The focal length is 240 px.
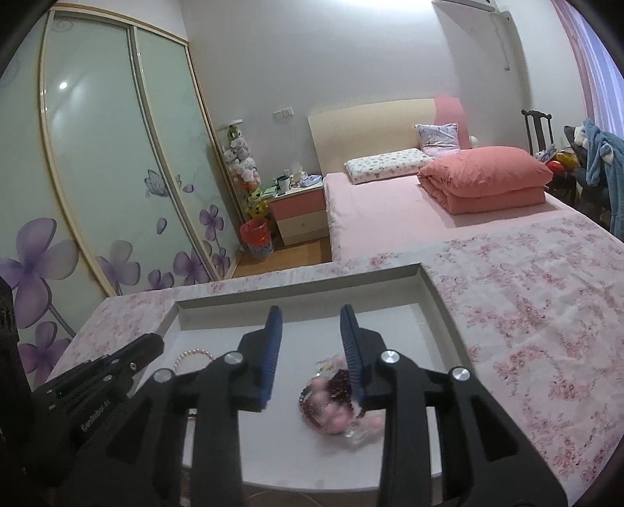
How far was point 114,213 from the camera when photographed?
34.14 inches

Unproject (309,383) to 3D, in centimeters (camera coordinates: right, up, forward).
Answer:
(-0.1, -11.4, 19.1)

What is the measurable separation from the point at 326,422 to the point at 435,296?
150 millimetres

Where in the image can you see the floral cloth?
(527, 312)

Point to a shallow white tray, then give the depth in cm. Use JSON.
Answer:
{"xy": [296, 300], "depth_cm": 27.4}

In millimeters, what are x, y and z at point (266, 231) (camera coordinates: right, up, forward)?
(-371, 196, 1985)

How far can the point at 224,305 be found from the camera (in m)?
0.292

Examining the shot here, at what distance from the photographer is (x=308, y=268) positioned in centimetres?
35.5

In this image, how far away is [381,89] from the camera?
5.597 feet

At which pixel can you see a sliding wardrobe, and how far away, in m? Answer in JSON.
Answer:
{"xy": [117, 176], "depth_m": 0.889}

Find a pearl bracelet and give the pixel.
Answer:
[195,357]

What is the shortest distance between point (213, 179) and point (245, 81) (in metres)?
0.978

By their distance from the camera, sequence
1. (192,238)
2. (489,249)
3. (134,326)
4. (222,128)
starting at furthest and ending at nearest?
(222,128) > (192,238) > (134,326) > (489,249)

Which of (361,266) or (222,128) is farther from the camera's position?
(222,128)

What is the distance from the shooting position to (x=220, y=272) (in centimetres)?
177.2

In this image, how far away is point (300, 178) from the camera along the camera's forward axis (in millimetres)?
2010

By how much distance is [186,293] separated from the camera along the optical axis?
0.385 m

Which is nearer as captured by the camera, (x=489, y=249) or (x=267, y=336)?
(x=267, y=336)

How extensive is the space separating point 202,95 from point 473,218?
2391 millimetres

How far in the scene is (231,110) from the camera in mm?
1846

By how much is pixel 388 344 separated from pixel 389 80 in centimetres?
228.2
